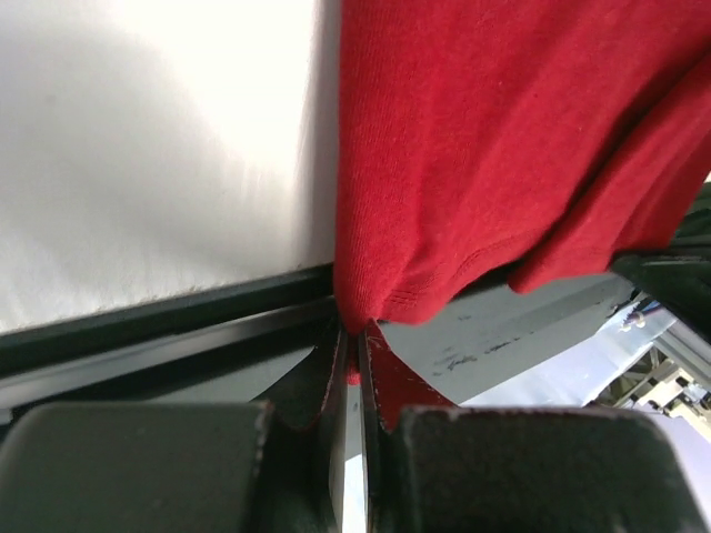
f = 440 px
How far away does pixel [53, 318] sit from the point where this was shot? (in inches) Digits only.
3.6
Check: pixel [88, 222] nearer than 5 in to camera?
yes
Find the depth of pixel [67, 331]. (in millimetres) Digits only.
97
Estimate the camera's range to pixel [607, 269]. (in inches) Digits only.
9.8
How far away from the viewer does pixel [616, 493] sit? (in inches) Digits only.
1.2
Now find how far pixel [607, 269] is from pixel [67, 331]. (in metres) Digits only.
0.259
